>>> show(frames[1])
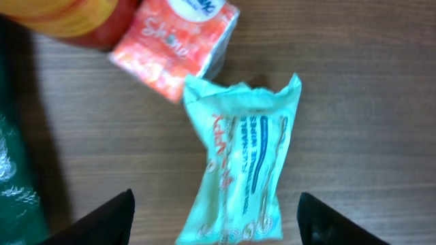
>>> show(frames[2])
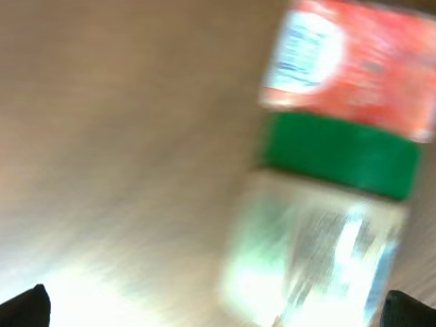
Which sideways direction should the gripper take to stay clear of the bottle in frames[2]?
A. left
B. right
A
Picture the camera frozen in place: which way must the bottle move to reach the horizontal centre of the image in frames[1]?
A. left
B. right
B
